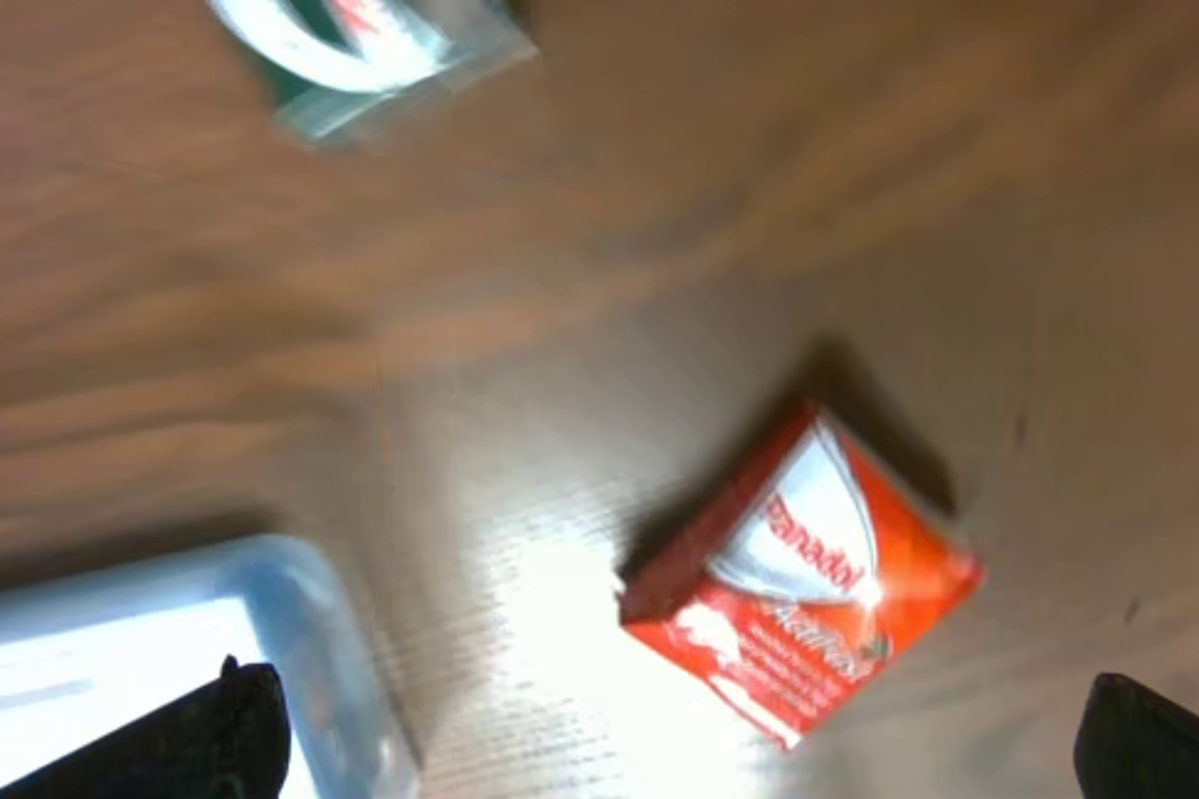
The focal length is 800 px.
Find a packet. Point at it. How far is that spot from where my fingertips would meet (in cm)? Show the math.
Where the fingertips would meet: at (679, 734), depth ≈ 9.5 cm
Packet: at (805, 578), depth ≈ 22.2 cm
Forward = object depth − fingertip depth = 22.2 − 9.5 = 12.7 cm
Right of the fingertips ≈ 3.5 cm
Down from the fingertips ≈ 0.3 cm
Distance = √(forward² + right² + down²) = √(12.7² + 3.5² + 0.3²) = 13.2 cm
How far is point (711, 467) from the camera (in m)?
0.25
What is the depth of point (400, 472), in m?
0.25
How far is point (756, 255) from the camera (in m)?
0.23
